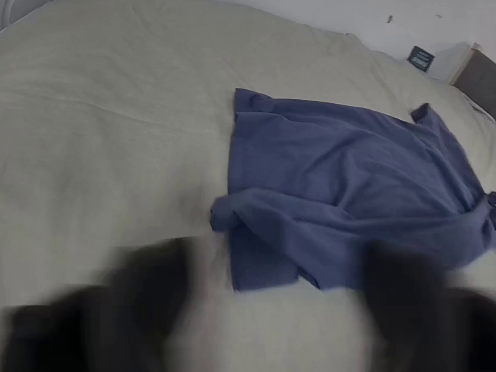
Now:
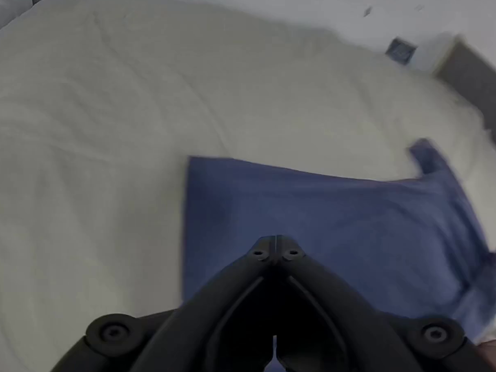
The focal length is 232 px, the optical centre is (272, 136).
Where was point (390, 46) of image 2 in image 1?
[411, 54]
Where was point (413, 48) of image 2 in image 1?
[431, 57]
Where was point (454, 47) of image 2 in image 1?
[471, 56]
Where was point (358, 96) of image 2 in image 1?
[382, 93]
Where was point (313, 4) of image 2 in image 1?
[337, 11]
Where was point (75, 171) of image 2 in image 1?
[116, 128]
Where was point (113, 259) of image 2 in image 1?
[150, 211]
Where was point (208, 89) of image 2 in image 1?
[247, 72]
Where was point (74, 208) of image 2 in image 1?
[112, 160]
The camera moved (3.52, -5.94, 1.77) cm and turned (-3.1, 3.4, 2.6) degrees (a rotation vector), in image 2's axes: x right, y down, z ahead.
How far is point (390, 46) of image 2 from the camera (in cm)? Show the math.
Same point in image 1: (411, 54)
Lens distortion: too large to triangulate
Estimated depth ~ 107.5 cm
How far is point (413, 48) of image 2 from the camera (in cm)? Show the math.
Same point in image 1: (431, 57)
Lens distortion: too large to triangulate
Estimated depth ~ 108.2 cm
